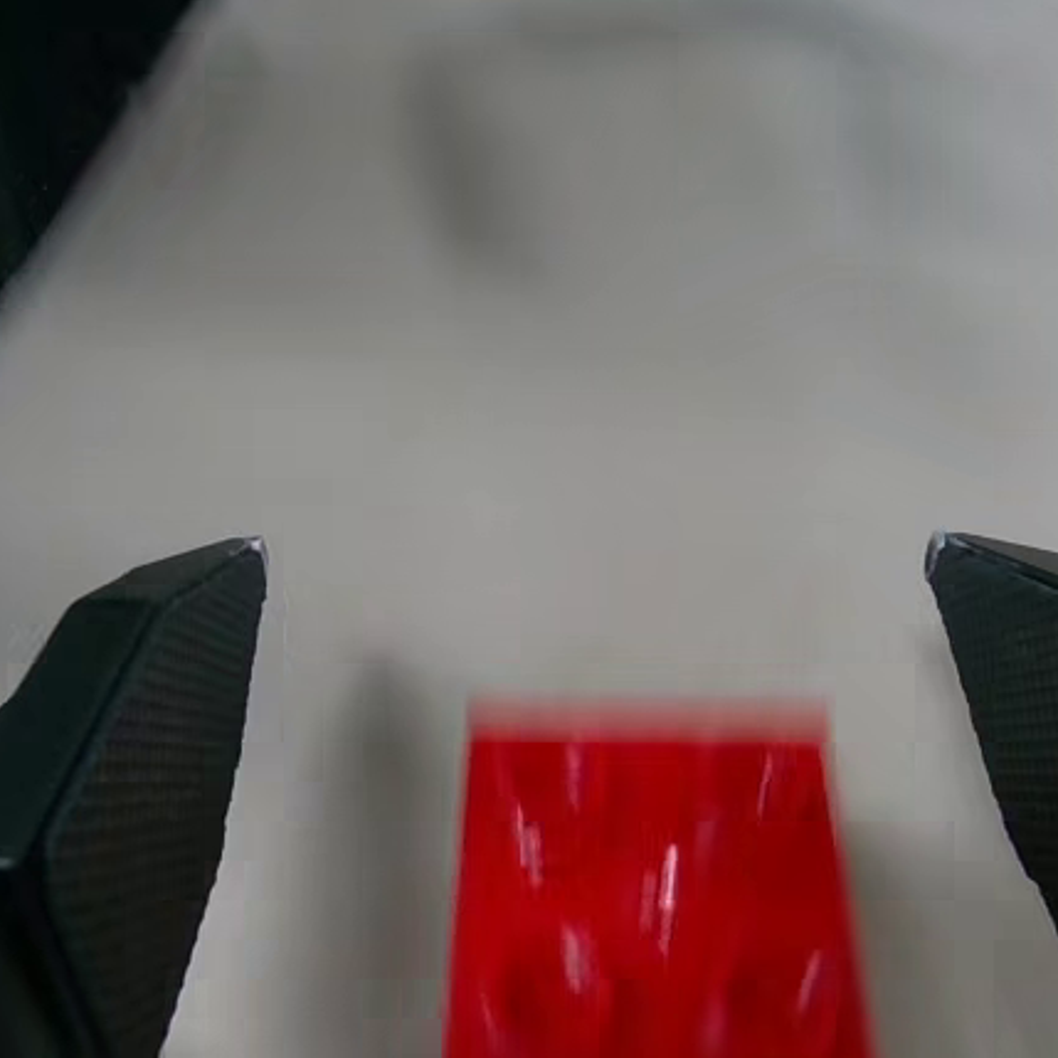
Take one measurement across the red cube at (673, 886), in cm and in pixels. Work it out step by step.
Physical size ≈ 3.3 cm
Edge pixels: (457, 886), (844, 886)
Size in the image = 844 - 457 = 387 px
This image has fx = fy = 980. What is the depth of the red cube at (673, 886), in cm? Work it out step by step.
Depth = focal length * physical size / size in the image = 980 * 3.3 / 387 = 8.4 cm
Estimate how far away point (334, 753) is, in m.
0.119
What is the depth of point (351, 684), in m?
0.125
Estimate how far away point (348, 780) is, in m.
0.117
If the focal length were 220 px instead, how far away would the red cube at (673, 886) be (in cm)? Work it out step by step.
Depth = focal length * physical size / size in the image = 220 * 3.3 / 387 = 1.9 cm
